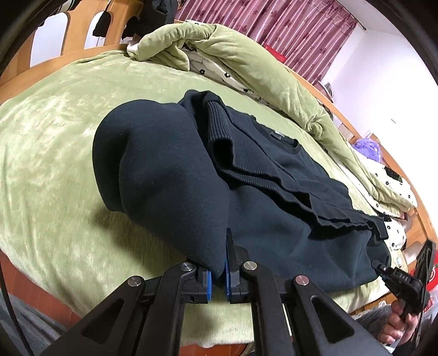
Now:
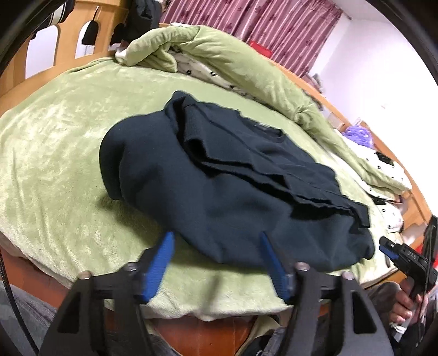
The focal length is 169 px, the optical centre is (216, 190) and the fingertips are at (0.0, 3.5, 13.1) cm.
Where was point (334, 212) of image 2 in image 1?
[352, 229]
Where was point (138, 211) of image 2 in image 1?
[141, 230]
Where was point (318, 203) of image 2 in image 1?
[337, 223]
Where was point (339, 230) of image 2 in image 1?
[357, 248]
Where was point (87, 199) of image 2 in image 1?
[79, 213]
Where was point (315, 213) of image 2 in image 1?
[334, 233]
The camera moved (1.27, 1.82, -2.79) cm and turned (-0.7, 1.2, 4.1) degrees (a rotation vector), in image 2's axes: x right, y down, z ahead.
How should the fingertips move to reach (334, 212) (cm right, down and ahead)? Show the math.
Match in image 1: (352, 229)
Lens distortion: too large to triangulate
Depth: about 23.5 cm
Right of the camera: about 20.1 cm
Down from the camera: about 3.6 cm
From the fingertips = (right, down, depth) - fingertips = (20.1, 3.6, 23.5) - (0.0, 3.5, 13.1) = (20.1, 0.1, 10.4) cm
Between the fingers? no
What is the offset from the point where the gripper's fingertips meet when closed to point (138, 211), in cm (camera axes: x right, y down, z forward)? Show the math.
Match in image 1: (141, 230)
Lens distortion: too large to triangulate
Depth: about 16.0 cm
Right of the camera: about -8.0 cm
Down from the camera: about 2.2 cm
From the fingertips = (right, down, depth) - fingertips = (-8.0, 2.2, 16.0) - (0.0, 3.5, 13.1) = (-8.0, -1.3, 2.9) cm
Between the fingers? no
